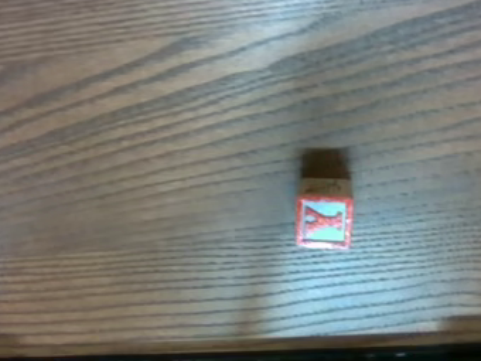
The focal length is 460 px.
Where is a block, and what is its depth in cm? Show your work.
Position in the image: (326, 214)
Edges: (324, 179), (324, 248)
Size in the image = 248 - 179 = 69 px
True size: about 3.8 cm
Distance from the camera = focal length * true size / size in the image = 460 * 3.8 / 69 = 25.3 cm
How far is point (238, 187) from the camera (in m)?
0.273
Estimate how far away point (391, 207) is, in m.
0.266
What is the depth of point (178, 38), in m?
0.243
